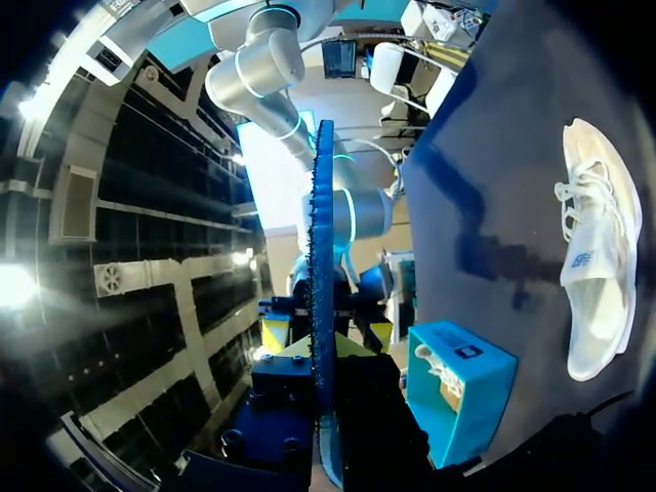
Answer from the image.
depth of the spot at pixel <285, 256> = 2419mm
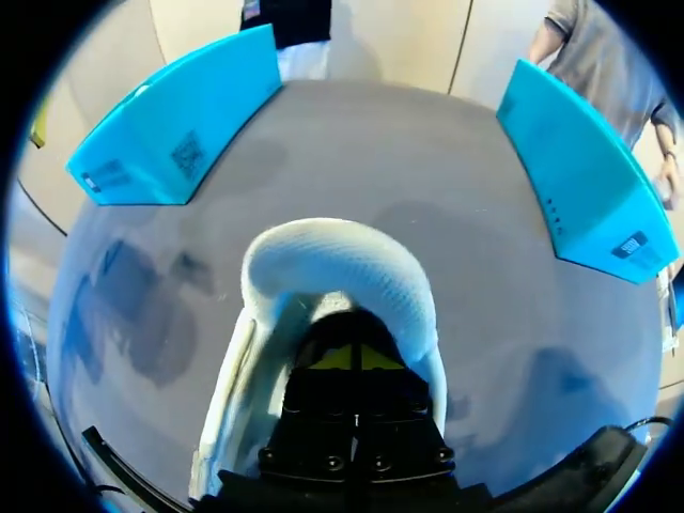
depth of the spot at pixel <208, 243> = 173mm
